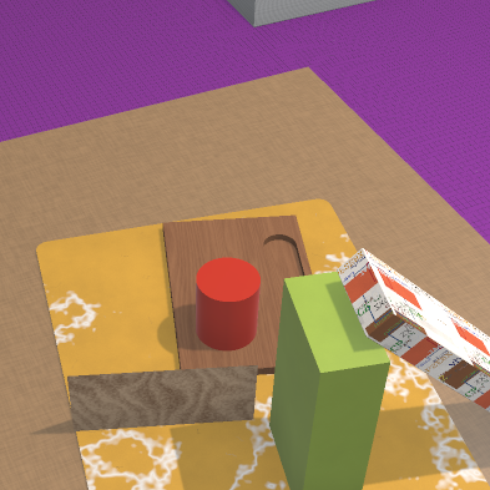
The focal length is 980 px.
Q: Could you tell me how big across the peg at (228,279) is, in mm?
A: 49
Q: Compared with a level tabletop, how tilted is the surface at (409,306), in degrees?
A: 43
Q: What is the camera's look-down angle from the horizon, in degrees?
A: 42
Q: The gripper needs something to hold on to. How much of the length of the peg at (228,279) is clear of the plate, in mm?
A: 54
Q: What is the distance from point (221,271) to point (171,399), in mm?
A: 110
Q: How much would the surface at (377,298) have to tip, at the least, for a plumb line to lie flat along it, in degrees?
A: 44
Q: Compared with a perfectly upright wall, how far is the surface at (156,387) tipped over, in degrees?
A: 0
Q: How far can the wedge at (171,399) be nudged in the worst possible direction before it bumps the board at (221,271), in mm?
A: 28
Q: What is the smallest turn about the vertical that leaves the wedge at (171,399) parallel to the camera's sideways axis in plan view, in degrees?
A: 7
